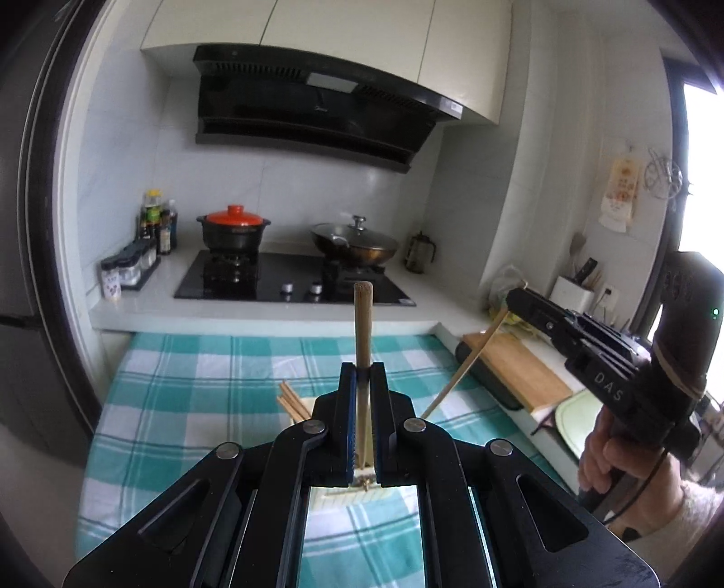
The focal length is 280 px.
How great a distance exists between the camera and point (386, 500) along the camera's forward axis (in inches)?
13.99

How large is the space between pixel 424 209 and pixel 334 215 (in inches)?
17.91

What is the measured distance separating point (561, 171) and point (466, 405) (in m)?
0.91

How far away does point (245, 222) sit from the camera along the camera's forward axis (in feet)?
2.53

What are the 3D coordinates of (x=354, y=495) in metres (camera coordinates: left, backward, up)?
(0.007, -0.320, -0.273)

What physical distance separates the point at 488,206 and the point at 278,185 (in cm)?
83.2

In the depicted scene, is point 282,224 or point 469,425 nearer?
point 469,425

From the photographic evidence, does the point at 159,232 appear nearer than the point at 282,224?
Yes

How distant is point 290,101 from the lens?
759mm

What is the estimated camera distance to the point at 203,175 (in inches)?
35.89

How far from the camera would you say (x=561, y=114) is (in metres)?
0.69

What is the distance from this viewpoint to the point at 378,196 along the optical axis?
1209 mm

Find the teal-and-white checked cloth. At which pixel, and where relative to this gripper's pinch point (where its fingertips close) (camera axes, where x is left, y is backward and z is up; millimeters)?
(181, 385), offset (360, -333, -138)

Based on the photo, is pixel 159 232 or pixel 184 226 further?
pixel 184 226

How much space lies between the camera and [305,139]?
91.2cm

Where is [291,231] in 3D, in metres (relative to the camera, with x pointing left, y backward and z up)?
(0.293, -1.150, 0.292)

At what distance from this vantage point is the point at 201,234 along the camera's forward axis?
1.01 metres

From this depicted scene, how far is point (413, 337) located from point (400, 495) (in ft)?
1.68
